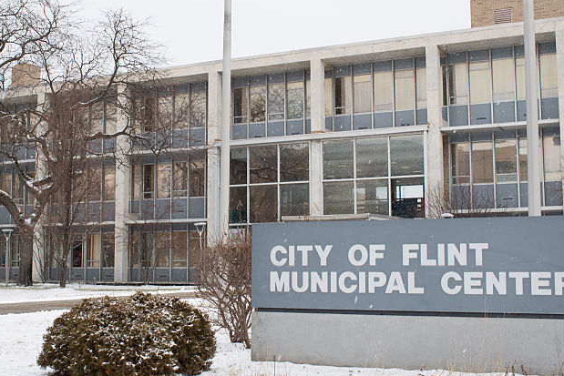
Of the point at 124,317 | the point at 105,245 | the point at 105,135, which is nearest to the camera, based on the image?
the point at 124,317

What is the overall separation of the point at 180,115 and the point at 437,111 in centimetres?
1327

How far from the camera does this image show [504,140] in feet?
122

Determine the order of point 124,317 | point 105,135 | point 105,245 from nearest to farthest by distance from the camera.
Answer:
point 124,317 → point 105,135 → point 105,245

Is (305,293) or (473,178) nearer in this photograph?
(305,293)

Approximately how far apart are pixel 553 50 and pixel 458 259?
30.1m

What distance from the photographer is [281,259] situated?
10.2m

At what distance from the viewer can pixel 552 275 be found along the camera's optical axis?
912cm

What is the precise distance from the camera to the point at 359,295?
387 inches

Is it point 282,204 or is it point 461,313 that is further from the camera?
point 282,204

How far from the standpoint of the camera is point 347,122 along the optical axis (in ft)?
130

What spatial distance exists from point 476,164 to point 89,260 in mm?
22511

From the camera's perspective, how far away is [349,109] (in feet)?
131

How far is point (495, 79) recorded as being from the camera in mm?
37355

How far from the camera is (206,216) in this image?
4188cm

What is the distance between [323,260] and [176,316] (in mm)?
1973

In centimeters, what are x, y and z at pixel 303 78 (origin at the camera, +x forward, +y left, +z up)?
(4118, -113, 570)

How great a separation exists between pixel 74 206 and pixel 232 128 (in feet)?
33.7

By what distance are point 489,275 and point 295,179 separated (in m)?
30.1

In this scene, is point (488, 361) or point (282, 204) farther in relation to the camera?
point (282, 204)

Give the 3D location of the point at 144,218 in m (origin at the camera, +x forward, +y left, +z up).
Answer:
(43.00, 7.55, -1.70)

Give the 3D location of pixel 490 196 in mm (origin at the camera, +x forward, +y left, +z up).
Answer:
(36274, -9370, -359)

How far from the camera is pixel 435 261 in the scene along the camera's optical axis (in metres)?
9.56
